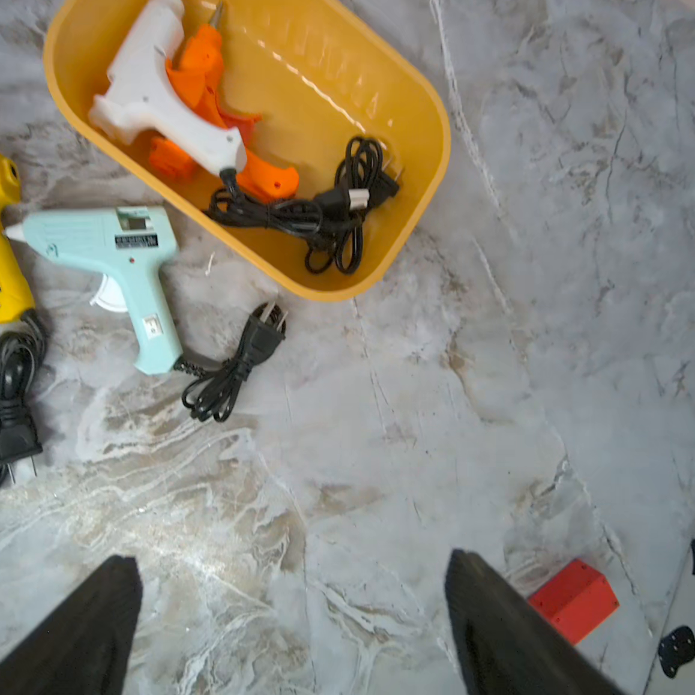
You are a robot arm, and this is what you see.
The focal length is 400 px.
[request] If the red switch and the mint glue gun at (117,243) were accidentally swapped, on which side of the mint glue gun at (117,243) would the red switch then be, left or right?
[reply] left
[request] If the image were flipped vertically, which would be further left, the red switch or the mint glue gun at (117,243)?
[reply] the mint glue gun
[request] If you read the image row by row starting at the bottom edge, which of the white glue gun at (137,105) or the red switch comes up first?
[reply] the red switch
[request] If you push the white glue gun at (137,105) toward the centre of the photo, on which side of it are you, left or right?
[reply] left
